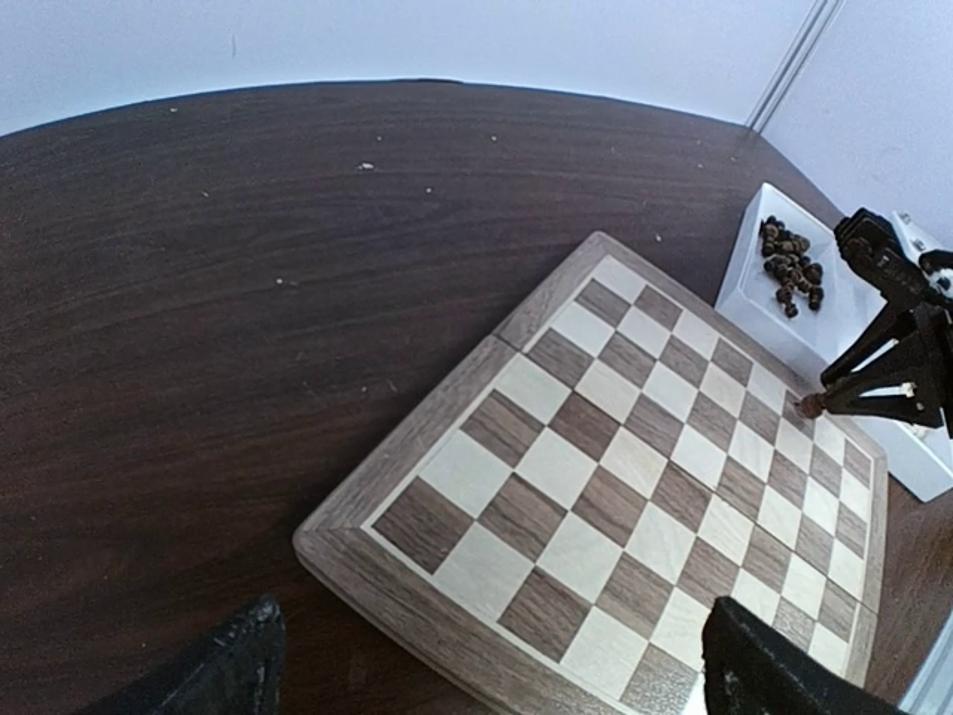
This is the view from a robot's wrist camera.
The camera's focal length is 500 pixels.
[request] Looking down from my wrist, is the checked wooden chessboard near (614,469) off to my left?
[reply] no
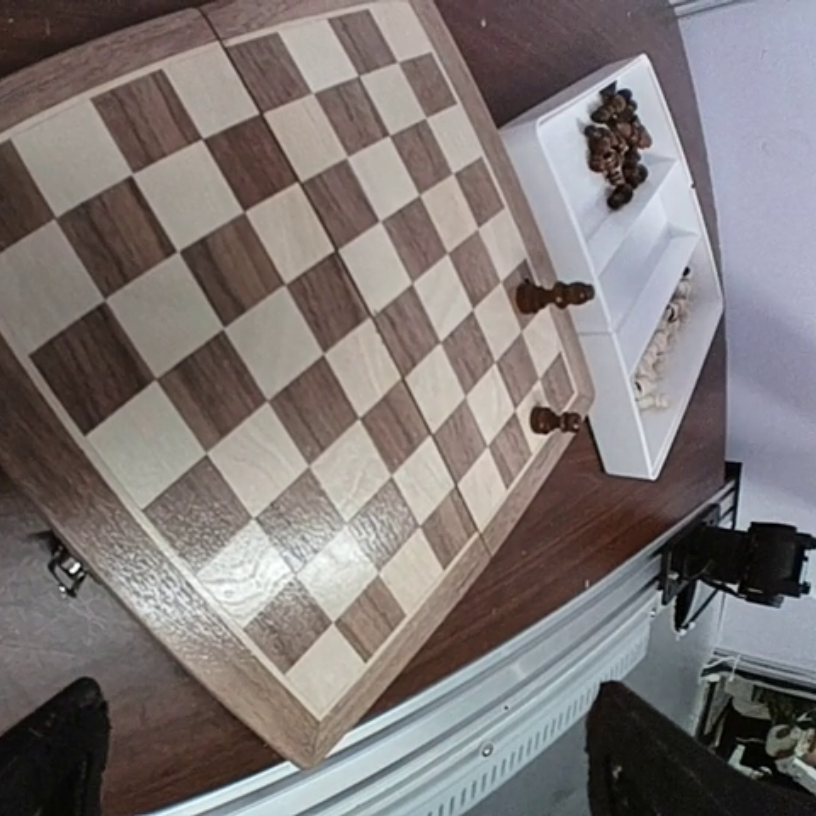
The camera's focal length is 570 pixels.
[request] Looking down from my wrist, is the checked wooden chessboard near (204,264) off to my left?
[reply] yes
